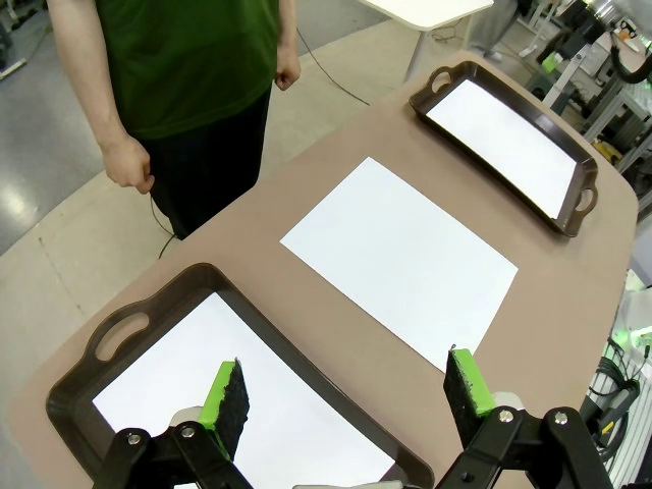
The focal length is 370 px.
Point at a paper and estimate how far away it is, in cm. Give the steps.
Pixel: (394, 254)
Opposite edges: (325, 197), (488, 326)
Apparent size = √((488 − 325)² + (326 − 197)²) = 208 px
Real size ≈ 29.6 cm
Distance from the camera = focal length × real size ÷ apparent size = 370 × 29.6 ÷ 208 = 52.7 cm
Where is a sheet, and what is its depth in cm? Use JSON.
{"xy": [295, 440], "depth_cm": 37.4}
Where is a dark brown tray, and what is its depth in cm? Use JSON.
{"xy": [572, 216], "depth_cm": 58.6}
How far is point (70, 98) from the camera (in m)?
1.67
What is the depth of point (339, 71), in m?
2.02
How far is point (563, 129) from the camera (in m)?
0.66
